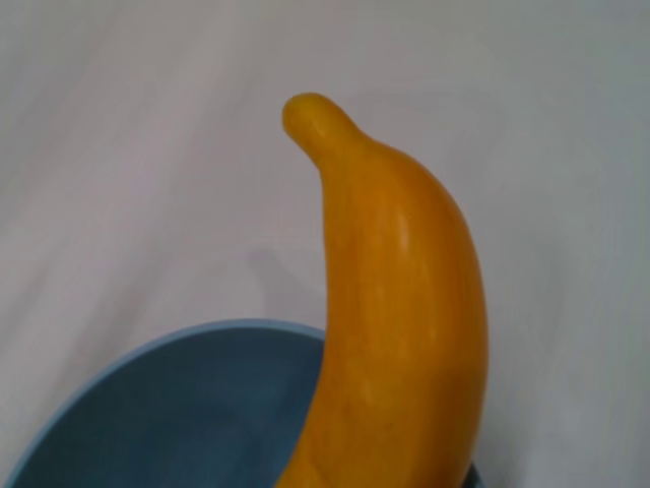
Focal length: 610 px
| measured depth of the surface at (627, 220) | 262mm |
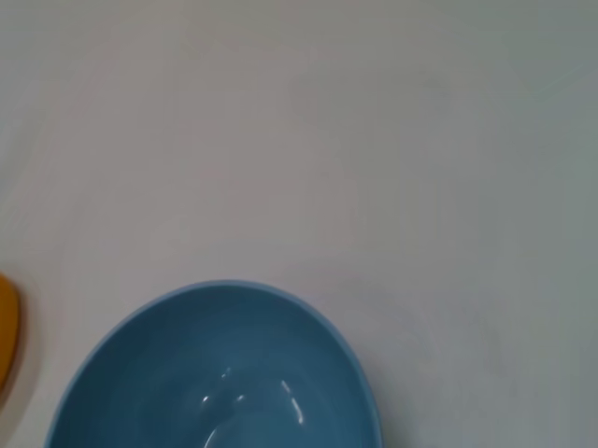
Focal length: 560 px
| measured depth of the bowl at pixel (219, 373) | 279mm |
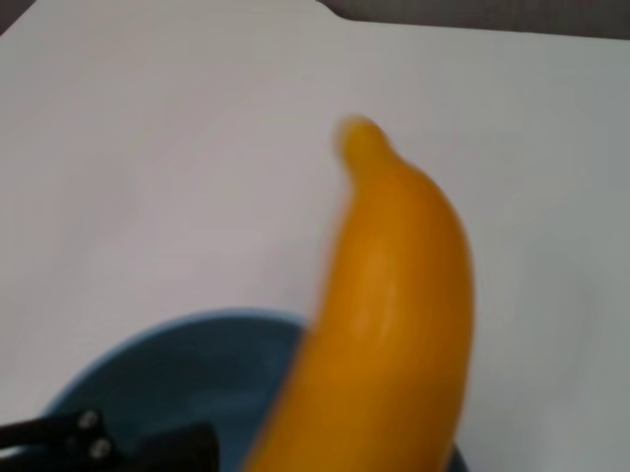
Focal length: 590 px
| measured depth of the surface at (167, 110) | 454mm |
